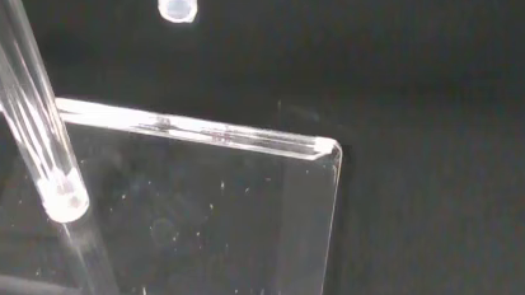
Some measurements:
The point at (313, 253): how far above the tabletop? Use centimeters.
0.0 centimetres
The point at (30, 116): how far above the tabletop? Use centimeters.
6.8 centimetres
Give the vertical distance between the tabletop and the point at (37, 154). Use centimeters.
4.8 centimetres
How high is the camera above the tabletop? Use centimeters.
26.2 centimetres
